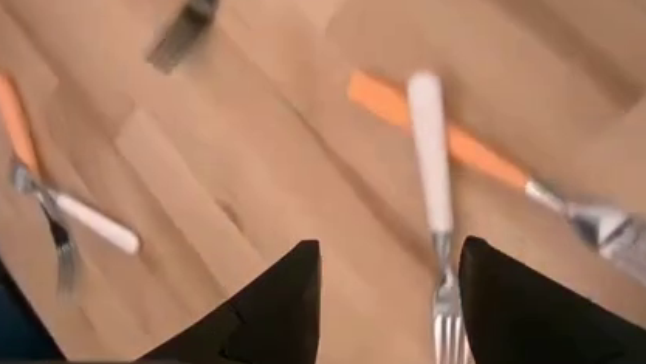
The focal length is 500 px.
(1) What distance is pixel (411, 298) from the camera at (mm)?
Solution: Estimated at 297 millimeters.
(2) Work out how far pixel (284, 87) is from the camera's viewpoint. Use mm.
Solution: I'd estimate 318 millimeters.
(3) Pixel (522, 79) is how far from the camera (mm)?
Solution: 249 millimeters from the camera.
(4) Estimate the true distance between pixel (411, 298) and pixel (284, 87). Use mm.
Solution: I get 150 millimeters.
